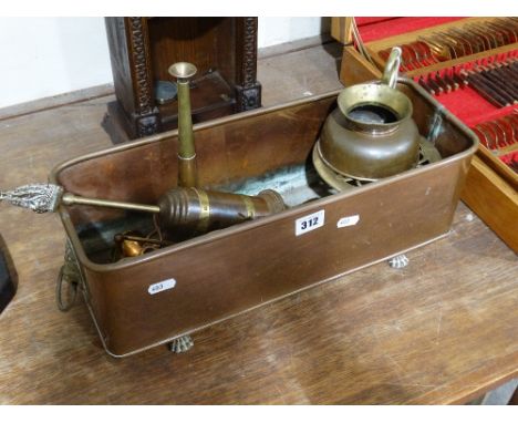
1. does the copper planter sit further than 500 mm away from the lens
Yes
2. Please identify which of the dark wood carved cabinet and the brass nozzle is nearest the camera. Answer in a sentence.
I'd say the brass nozzle.
3. Give me the range from the camera to the brass pot. Report lengths in millimetres. Tell me briefly.
Somewhere near 1165 mm.
4. Find the depth of the point at (x=464, y=296). Report lengths in millimetres. Tell me briefly.
Roughly 1189 mm.
5. Is the point at (x=43, y=129) more than 2300 mm from where the picture was taken?
No
6. What's the distance from my viewpoint to the point at (x=203, y=280)? Report lengths in millimetres. Tell me briefly.
About 1065 mm.
